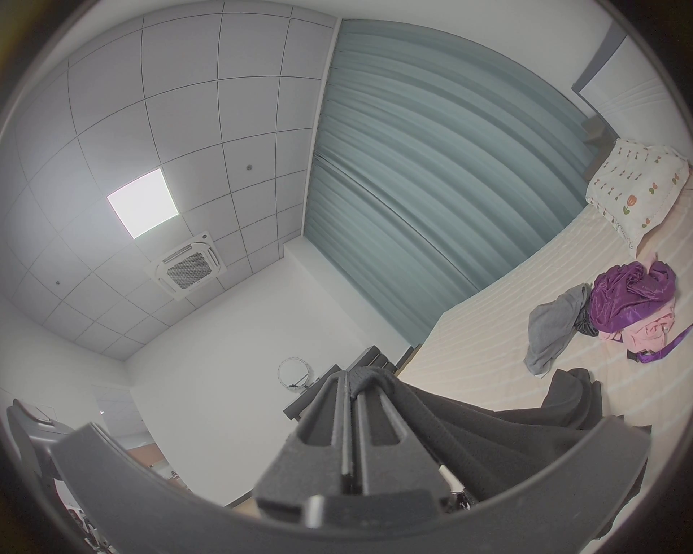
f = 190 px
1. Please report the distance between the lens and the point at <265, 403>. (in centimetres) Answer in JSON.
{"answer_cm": 234}
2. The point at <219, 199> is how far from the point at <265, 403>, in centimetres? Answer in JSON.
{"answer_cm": 283}
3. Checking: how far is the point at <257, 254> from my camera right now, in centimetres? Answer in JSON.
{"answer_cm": 300}
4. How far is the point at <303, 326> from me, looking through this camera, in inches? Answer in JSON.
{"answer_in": 120}
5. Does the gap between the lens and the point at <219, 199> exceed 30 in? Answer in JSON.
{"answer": true}
